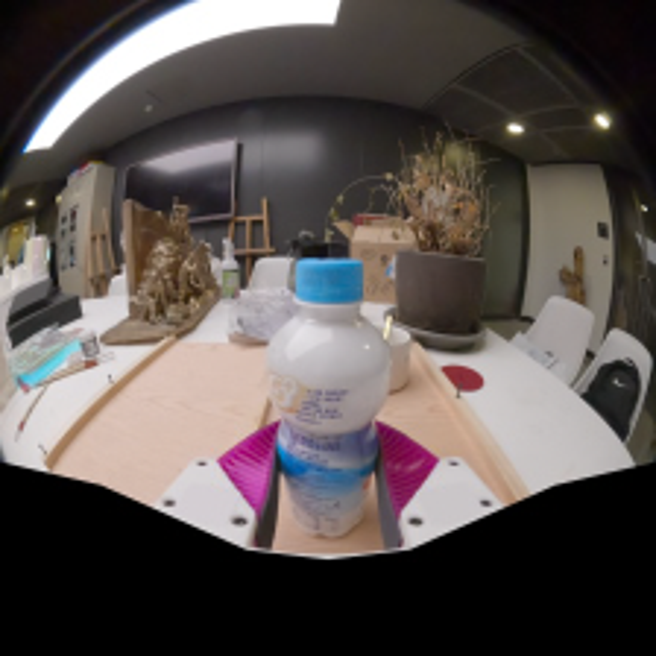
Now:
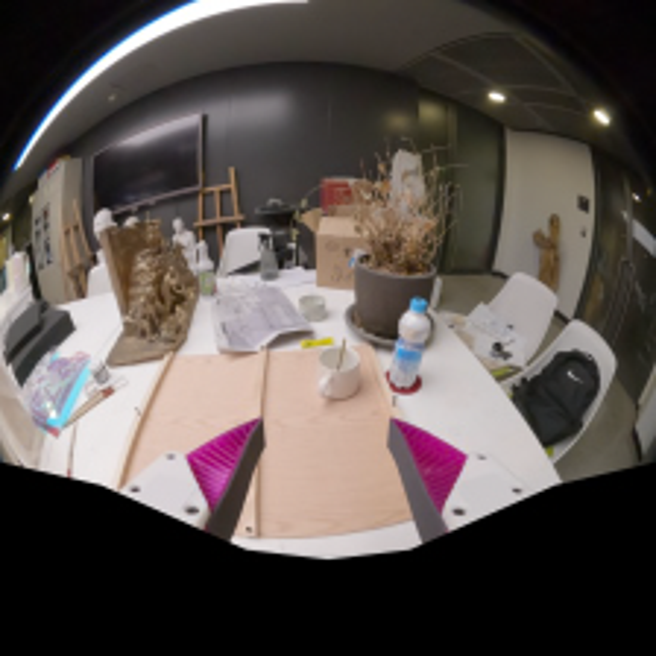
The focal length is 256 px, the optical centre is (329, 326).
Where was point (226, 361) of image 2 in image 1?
[236, 350]
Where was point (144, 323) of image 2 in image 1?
[150, 301]
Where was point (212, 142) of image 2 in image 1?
[246, 172]
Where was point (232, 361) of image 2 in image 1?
[243, 350]
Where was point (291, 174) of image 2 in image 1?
[323, 210]
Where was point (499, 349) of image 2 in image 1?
hidden
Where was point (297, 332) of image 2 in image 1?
hidden
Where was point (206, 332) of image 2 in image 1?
[219, 325]
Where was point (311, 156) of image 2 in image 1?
[343, 194]
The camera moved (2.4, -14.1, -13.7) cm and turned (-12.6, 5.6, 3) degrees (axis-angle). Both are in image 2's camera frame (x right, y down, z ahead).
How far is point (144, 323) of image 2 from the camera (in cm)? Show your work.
In image 1: (150, 301)
Lens distortion: too large to triangulate
Depth by eye: about 59.5 cm
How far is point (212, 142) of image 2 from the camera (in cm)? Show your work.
In image 1: (246, 172)
Lens distortion: too large to triangulate
Depth by eye: about 183.5 cm
